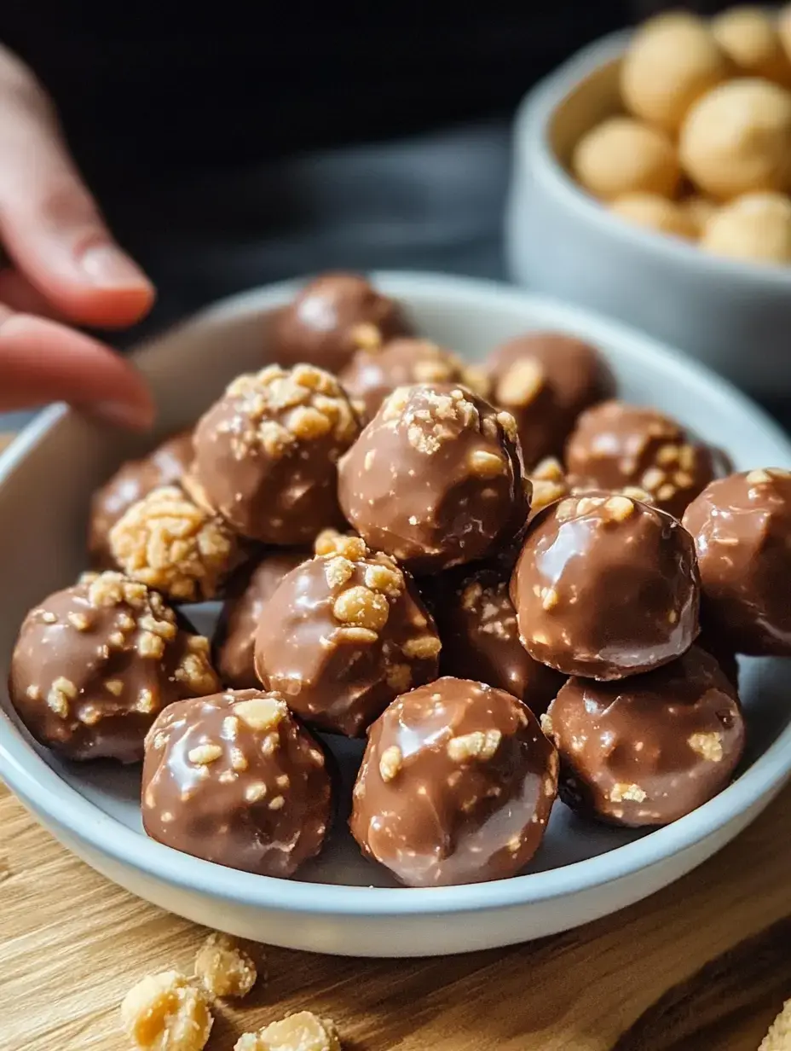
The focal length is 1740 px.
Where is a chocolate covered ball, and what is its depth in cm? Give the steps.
Location: (455, 785)
Edges: (392, 871), (516, 699)
Size in pixels = √((516 - 392)² + (871 - 699)²) = 212 px
Real size ≈ 3.1 cm
Distance from the camera = focal length · real size / size in pixels = 1740 · 3.1 / 212 = 25.4 cm
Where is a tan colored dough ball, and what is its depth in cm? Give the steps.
Location: (670, 68)
Edges: (638, 116), (701, 20)
Size in pixels = √((701 - 638)² + (116 - 20)²) = 115 px
Real size ≈ 2.6 cm
Distance from the camera = focal length · real size / size in pixels = 1740 · 2.6 / 115 = 39.3 cm
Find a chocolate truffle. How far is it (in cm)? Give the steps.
Location: (103, 666)
Edges: (14, 706), (199, 635)
Size in pixels = √((199 - 14)² + (706 - 635)²) = 198 px
Real size ≈ 3.1 cm
Distance from the camera = focal length · real size / size in pixels = 1740 · 3.1 / 198 = 27.2 cm
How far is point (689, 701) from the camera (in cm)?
26.6
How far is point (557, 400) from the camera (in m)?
0.329
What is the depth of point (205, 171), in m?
0.463
